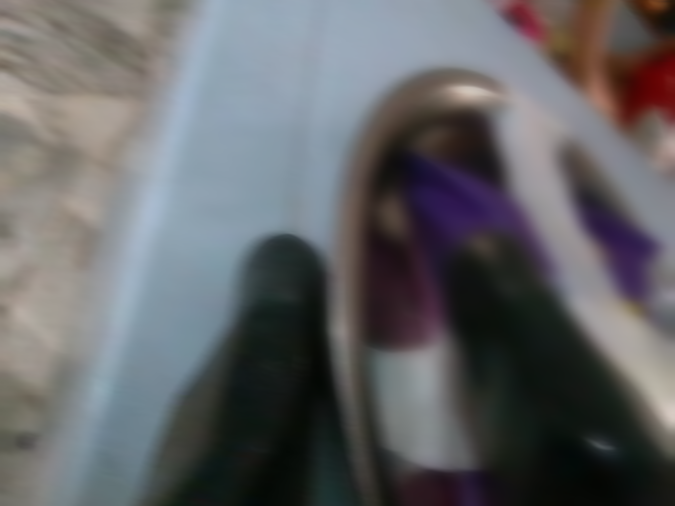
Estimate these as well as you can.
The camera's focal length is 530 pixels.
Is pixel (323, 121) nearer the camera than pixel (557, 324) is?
No
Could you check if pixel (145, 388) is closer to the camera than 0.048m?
No
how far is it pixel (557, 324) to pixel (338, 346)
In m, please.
About 0.032m
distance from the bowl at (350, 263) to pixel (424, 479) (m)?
About 0.041m
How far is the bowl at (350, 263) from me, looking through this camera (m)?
About 0.096m
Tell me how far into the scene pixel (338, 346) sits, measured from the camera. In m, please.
About 0.083m
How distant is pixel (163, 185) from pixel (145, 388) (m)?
About 0.041m
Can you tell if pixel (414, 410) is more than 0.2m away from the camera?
No
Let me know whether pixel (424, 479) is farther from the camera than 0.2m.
No
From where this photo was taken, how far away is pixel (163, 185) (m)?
About 0.107m
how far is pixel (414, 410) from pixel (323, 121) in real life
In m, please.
About 0.080m
